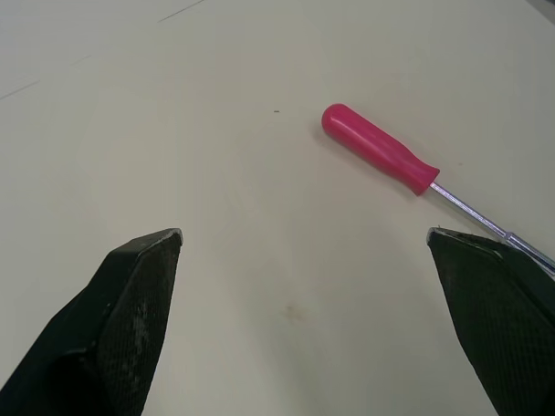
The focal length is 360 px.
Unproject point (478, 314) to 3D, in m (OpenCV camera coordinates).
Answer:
(0.044, 0.023, 0.077)

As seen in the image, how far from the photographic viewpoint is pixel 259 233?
0.250 meters

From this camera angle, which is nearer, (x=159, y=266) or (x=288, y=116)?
(x=159, y=266)

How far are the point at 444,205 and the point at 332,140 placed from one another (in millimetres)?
91

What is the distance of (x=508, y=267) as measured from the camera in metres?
0.069

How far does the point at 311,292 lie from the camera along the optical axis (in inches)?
9.04

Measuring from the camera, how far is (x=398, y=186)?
0.253 m

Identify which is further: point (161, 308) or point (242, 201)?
point (242, 201)

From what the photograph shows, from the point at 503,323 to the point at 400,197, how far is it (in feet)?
0.616

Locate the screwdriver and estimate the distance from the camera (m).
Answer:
[398, 161], 0.237 m

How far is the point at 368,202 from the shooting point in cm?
25.1

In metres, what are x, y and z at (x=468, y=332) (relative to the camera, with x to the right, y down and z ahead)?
(0.044, 0.028, 0.082)

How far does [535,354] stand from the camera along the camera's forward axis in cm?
6.1

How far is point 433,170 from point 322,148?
7.9cm

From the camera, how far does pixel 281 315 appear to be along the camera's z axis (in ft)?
0.739

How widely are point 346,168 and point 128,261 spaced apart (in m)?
0.210

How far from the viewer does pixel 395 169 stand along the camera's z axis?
239 mm

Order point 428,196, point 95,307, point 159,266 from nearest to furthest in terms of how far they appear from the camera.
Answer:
point 95,307
point 159,266
point 428,196
